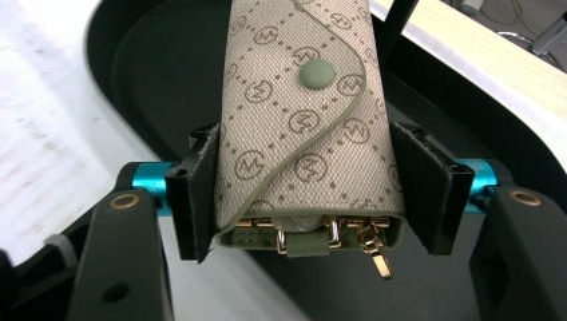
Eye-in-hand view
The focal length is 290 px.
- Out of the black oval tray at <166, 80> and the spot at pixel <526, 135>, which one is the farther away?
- That would be the black oval tray at <166, 80>.
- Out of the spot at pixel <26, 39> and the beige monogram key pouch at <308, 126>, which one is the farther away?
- That would be the spot at pixel <26, 39>.
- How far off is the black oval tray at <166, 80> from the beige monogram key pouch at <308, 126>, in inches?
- About 5.2 in apart.
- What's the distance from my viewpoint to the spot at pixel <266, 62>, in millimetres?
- The depth is 105 mm.
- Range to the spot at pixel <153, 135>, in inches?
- Close to 6.7 in.
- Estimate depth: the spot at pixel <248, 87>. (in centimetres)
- Around 10.2 cm.
